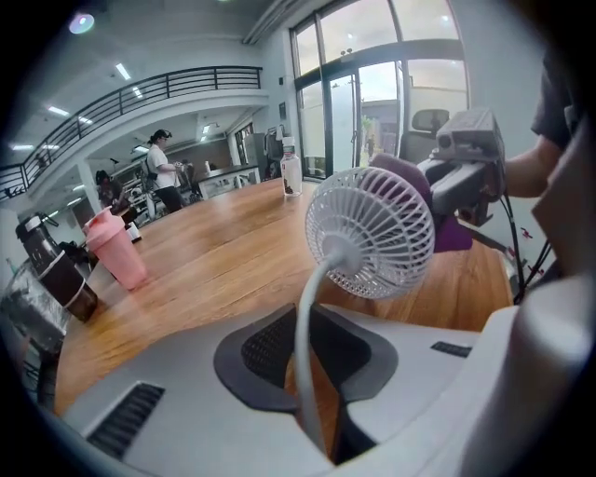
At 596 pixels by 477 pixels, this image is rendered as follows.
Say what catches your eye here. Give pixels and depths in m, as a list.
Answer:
- wooden counter [213,251]: 0.273 m
- fan [372,232]: 0.116 m

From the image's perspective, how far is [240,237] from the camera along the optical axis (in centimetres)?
31.0

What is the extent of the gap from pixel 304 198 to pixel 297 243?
252mm

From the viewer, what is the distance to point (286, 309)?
0.090 metres

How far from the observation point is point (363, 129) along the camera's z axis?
2.142 metres

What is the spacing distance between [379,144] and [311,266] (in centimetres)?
287.1

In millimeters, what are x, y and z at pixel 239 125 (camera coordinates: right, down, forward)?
(-2195, -4012, 4118)

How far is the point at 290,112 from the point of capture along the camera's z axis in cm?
274.3

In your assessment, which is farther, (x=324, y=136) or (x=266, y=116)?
(x=266, y=116)

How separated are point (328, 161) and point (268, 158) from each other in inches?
68.30

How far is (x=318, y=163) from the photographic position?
3294 mm

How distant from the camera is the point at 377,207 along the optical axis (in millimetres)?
109

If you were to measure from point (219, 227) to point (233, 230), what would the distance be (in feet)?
0.182

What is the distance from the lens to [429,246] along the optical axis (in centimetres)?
10.0

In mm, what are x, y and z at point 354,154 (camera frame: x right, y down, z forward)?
(1066, -1596, 2442)

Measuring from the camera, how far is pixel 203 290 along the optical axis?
0.191m

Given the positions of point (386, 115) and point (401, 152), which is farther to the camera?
point (386, 115)

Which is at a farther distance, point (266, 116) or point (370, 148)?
point (266, 116)
